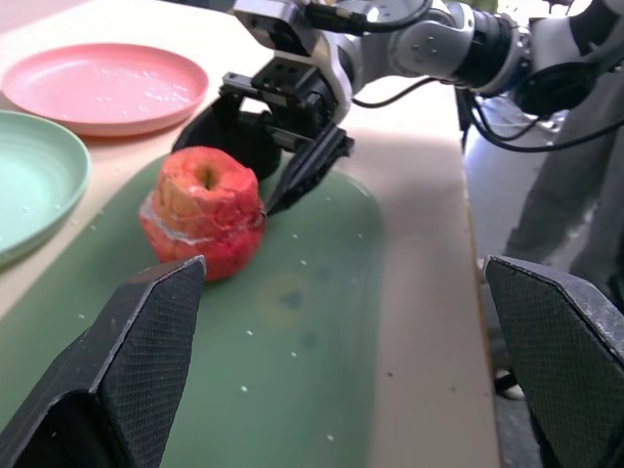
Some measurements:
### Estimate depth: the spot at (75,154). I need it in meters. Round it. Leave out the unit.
0.32

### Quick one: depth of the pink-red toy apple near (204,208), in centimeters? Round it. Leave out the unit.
22

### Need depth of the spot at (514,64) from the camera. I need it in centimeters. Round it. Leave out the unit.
33

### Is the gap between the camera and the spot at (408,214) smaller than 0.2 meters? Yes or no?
No

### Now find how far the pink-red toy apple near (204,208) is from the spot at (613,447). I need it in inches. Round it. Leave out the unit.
8

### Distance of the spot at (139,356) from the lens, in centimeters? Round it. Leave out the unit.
7

